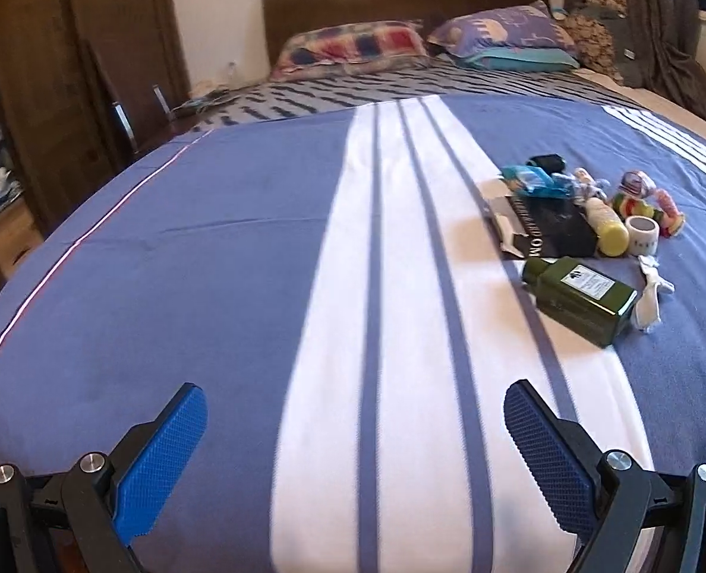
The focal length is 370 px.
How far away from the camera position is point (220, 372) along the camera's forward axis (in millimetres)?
228

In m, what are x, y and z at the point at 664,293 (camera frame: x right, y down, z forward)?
(0.244, 0.006, 0.211)

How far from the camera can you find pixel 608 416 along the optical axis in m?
0.155

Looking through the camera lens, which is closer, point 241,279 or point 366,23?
point 241,279

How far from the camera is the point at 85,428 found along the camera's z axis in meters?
0.200

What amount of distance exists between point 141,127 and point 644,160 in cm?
177.5

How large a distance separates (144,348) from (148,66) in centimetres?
186.5

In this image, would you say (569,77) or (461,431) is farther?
(569,77)

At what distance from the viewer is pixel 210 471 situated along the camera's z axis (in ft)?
0.571

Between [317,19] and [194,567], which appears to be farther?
[317,19]

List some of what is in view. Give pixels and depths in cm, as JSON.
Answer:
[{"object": "green bottle", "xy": [578, 299], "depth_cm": 19.4}, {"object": "black box", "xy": [551, 230], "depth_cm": 26.6}, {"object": "yellow-capped bottle", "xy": [609, 227], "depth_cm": 25.1}, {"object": "blue bed cover", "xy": [216, 280], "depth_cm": 31.1}, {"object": "white tape roll", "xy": [642, 236], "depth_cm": 24.2}, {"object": "squeezed white tube", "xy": [652, 295], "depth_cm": 18.1}]

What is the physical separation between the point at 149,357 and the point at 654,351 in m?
0.359

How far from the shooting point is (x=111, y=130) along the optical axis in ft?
4.069

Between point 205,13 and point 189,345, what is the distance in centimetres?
214.1

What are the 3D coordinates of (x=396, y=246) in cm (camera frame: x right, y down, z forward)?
(3.7, -3.4, 31.2)

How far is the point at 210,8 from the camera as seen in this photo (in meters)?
1.495

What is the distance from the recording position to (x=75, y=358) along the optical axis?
25.4 cm

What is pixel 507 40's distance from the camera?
1.177 meters
